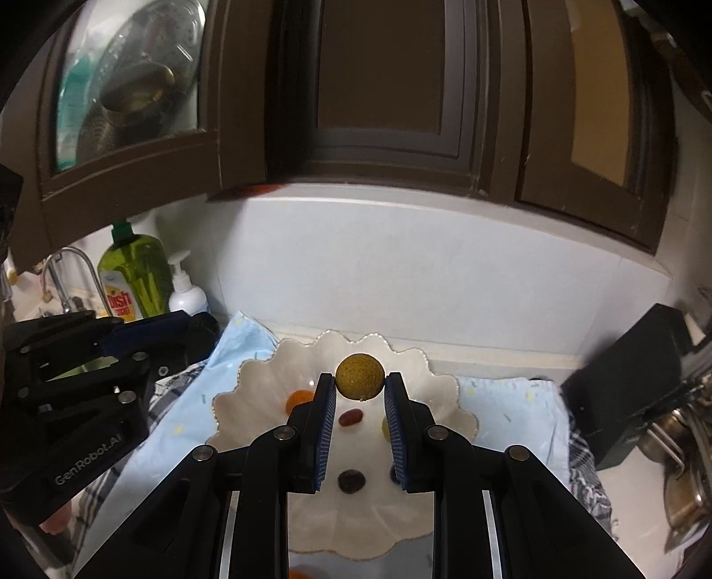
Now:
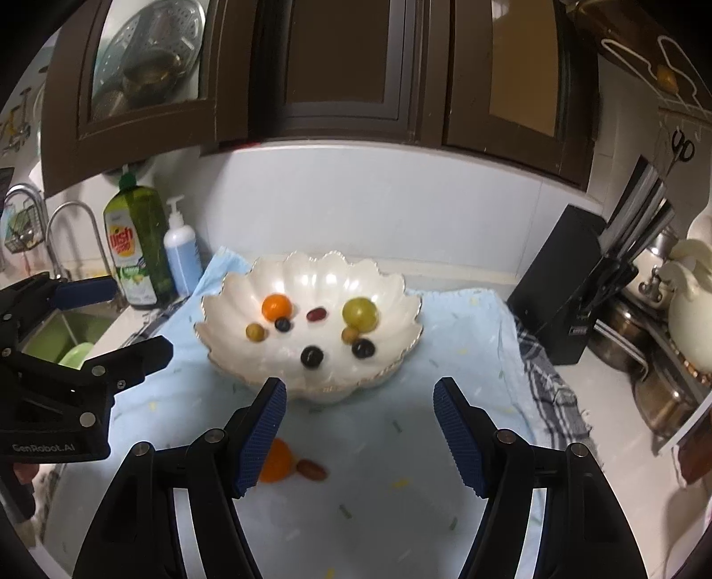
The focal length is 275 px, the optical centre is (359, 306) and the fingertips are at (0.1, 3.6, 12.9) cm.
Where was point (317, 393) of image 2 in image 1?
[353, 543]
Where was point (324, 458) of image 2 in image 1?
out of view
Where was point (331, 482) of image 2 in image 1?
out of view
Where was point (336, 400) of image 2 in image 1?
[374, 556]
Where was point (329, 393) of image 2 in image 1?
[366, 545]
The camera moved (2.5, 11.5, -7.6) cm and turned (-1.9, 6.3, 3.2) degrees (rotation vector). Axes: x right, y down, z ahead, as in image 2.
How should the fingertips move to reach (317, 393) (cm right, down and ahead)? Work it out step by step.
In image 1: (353, 543)
Lens distortion: too large to triangulate
Depth ≈ 22.7 cm
Right of the camera ≈ -3.6 cm
Down from the camera ≈ 7.5 cm
From the fingertips = (right, down, depth) − fingertips = (-3.6, 7.5, 22.7) − (0.1, 3.6, 12.9) = (-3.7, 3.9, 9.8) cm
Between the fingers? no
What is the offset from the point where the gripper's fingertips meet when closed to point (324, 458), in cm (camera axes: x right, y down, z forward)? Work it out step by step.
In image 1: out of view, so can't triangulate
Depth ≈ 23.2 cm
Right of the camera ≈ -3.4 cm
Down from the camera ≈ 14.5 cm
From the fingertips = (right, down, depth) − fingertips = (-3.4, 14.5, 23.2) − (0.1, 3.6, 12.9) = (-3.5, 10.9, 10.3) cm
Between the fingers? no
